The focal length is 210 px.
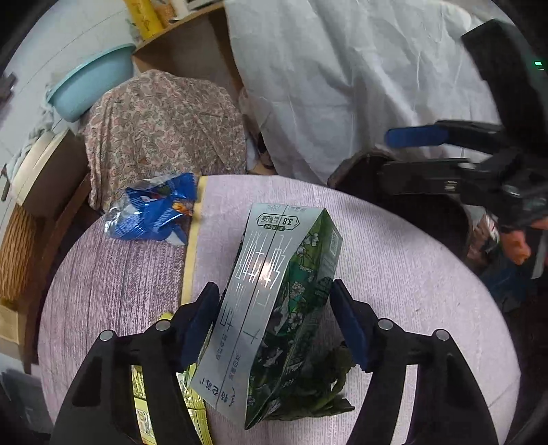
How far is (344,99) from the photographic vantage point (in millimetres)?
407

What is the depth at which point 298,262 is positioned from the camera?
94mm

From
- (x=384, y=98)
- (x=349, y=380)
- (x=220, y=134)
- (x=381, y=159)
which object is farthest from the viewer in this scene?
(x=220, y=134)

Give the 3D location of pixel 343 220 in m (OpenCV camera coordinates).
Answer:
(0.056, -0.007, 0.166)

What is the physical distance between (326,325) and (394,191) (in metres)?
0.097

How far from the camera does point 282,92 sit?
44.2 cm

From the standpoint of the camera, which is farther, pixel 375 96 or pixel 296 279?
pixel 375 96

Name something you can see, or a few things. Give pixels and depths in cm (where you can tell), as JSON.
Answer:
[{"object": "pink tablecloth", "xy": [411, 280], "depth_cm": 13.2}, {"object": "blue snack wrapper", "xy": [154, 212], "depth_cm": 16.0}, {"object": "bin", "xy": [404, 202]}, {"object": "yellow wrapper", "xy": [139, 386]}]

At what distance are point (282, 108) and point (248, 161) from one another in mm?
487

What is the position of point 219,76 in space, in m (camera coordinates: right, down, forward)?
(-0.245, -0.664, 0.714)

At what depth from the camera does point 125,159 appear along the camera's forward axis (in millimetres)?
433

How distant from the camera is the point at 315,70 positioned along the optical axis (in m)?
0.361

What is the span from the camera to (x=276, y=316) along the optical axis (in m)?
0.086

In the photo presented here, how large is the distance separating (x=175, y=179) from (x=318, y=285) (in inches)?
6.01

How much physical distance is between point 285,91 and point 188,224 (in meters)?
0.427

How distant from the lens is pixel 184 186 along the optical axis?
0.579 feet

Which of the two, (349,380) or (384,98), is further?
(384,98)

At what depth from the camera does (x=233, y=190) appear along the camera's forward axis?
7.98 inches
